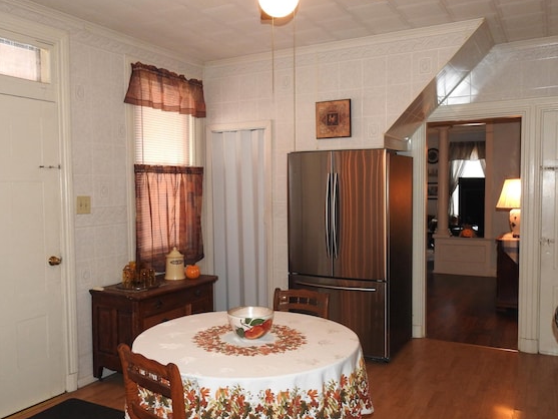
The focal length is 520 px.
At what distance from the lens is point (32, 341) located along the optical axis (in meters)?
3.36

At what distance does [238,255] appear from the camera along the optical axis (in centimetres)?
494

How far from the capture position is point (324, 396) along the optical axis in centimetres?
194

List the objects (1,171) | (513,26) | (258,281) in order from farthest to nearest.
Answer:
(258,281)
(513,26)
(1,171)

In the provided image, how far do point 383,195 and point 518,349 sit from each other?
1.88m

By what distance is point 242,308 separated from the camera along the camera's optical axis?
2519 millimetres

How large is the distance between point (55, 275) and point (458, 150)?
8.96m

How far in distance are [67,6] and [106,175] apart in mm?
1186

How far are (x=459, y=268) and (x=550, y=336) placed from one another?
430 centimetres

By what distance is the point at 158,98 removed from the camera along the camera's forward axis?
4.31 m

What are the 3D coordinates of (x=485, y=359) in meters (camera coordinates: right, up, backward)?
(1.69, -1.22, -4.26)

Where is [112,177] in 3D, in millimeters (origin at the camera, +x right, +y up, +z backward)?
(-1266, 240, -3925)

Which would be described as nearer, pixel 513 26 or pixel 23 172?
pixel 23 172

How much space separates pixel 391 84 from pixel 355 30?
0.52m

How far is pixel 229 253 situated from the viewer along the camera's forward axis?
4977mm

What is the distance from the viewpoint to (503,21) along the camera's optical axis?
3.81 metres

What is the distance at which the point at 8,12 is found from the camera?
3182 mm

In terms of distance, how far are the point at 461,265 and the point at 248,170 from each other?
5130 mm

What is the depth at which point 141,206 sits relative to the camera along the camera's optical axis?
4.15 m

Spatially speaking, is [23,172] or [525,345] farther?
[525,345]

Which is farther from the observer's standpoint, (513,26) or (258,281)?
(258,281)

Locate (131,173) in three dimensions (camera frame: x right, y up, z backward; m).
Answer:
(-1.17, 0.28, -4.09)

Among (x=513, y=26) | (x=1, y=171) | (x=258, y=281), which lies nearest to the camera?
(x=1, y=171)
